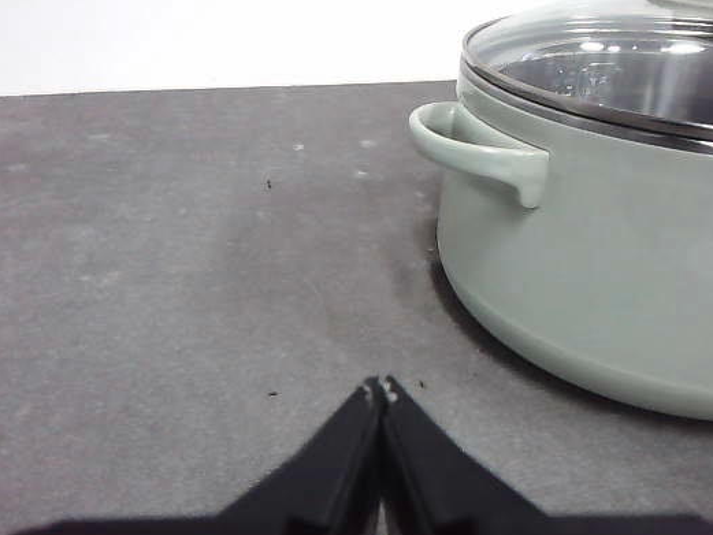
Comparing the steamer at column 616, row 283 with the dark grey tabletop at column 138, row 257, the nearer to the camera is the steamer.
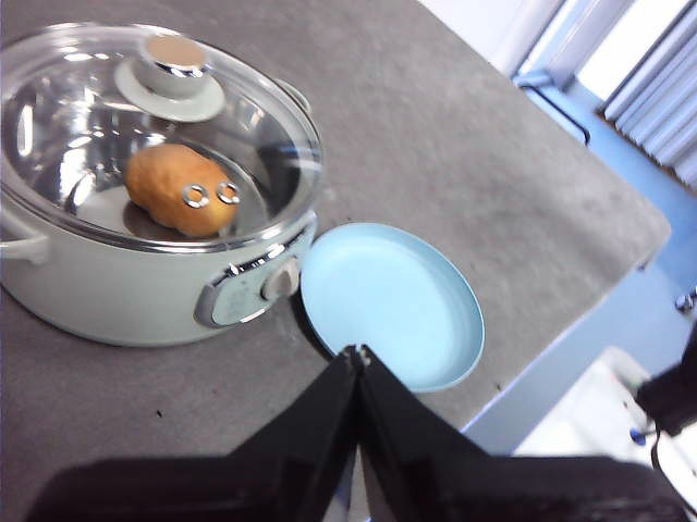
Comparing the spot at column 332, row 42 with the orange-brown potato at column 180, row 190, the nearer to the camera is the orange-brown potato at column 180, row 190.
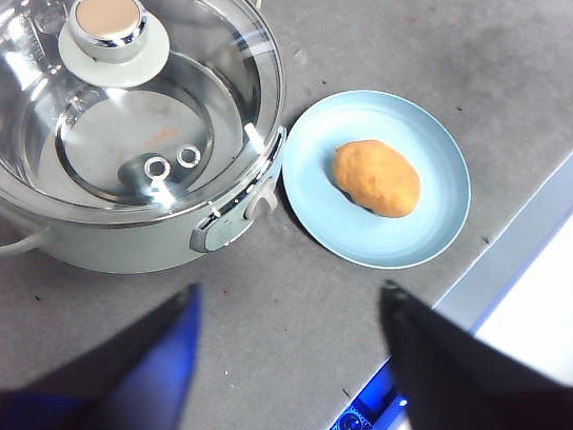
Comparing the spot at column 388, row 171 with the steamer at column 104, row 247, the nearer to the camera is the steamer at column 104, row 247.
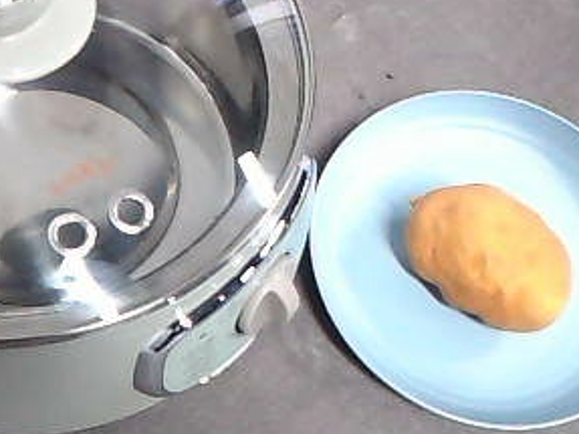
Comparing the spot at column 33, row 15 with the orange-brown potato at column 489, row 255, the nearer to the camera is the spot at column 33, row 15.
